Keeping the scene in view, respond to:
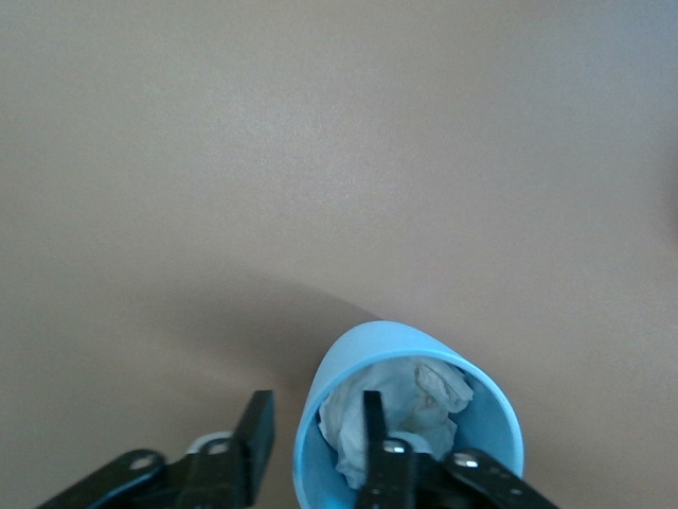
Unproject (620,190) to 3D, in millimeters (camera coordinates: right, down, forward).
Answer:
(165, -41, 242)

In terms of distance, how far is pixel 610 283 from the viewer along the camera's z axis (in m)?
0.245

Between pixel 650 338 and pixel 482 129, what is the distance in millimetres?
164

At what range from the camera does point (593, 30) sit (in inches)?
9.28

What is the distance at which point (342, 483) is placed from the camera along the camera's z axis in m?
0.173

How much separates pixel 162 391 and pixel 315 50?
0.705ft

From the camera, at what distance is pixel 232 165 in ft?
0.762

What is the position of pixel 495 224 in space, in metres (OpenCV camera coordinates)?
(0.090, -0.020, 0.240)

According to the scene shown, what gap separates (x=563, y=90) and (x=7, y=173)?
31.9 cm

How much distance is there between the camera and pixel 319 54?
230 millimetres

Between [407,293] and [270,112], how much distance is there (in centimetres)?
12.9

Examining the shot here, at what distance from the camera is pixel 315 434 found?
7.03 inches

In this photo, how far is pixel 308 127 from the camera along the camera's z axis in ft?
0.763

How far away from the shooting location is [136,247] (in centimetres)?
23.3
